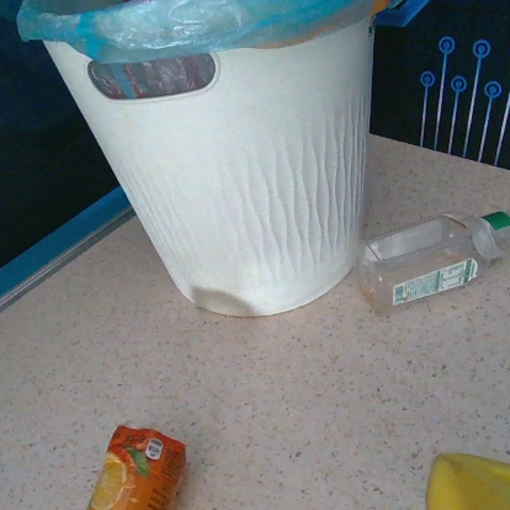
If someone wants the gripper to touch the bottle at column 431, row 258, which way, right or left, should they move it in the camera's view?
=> Right.
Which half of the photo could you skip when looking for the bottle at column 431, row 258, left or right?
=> Left.
